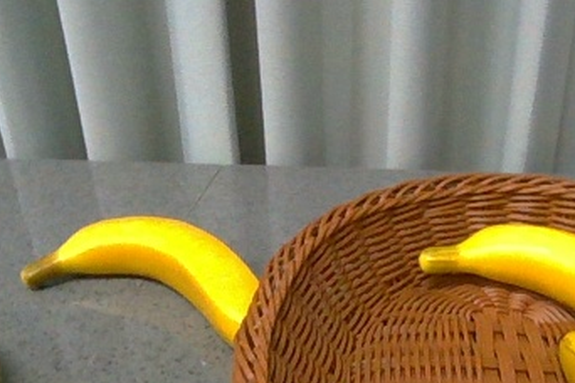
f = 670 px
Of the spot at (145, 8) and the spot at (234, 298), the spot at (145, 8) is higher.
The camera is 22.8 centimeters above the table.
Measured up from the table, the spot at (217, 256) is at 3.7 centimeters.
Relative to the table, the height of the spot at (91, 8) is 13.6 centimeters.
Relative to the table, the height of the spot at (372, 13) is 13.2 centimeters.
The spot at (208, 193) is 0.0 centimeters above the table.
